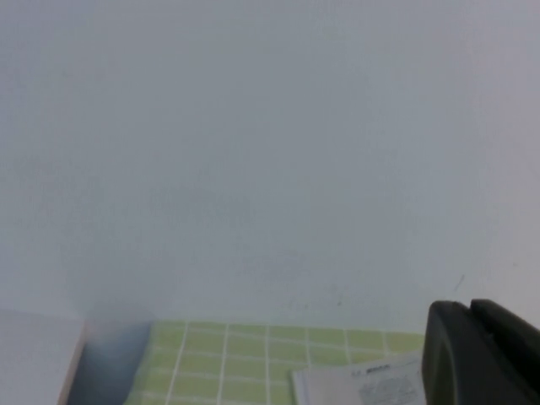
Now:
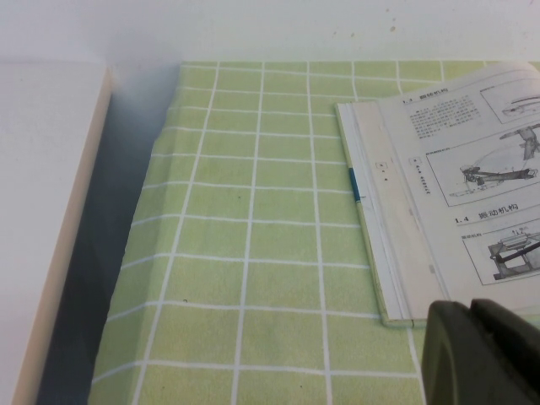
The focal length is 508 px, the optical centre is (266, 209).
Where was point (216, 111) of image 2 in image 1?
[181, 375]
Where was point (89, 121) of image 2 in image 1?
[60, 382]
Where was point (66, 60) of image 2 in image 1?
[47, 314]
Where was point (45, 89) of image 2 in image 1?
[23, 344]
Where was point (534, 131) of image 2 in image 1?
out of view
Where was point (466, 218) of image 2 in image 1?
out of view
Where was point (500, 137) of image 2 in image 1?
out of view
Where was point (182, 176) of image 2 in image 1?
out of view
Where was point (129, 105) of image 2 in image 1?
[98, 356]
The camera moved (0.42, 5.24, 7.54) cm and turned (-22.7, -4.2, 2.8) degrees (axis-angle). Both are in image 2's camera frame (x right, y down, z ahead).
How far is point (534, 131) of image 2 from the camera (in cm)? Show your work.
Same point in image 1: out of view, so can't triangulate
Estimated depth ≈ 40.4 cm
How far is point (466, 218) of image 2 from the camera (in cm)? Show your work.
Same point in image 1: out of view, so can't triangulate
Estimated depth ≈ 36.6 cm
